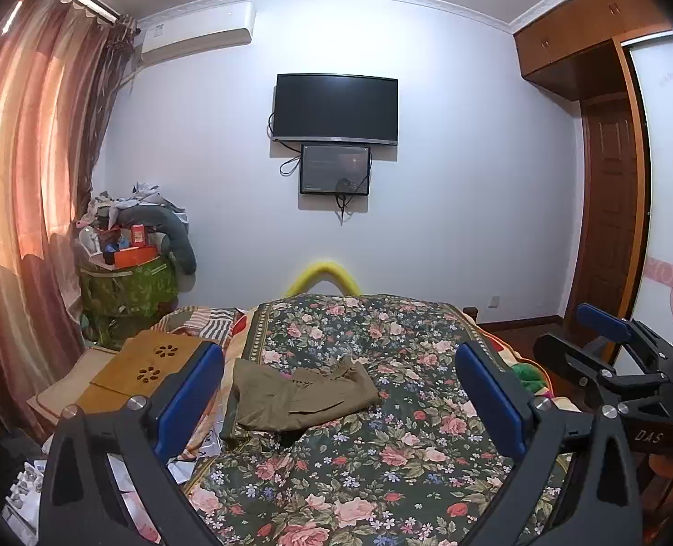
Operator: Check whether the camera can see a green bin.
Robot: yes
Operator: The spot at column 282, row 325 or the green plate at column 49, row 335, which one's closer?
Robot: not in the image
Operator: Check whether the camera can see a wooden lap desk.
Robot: yes
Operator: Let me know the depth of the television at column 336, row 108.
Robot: 1.418 meters
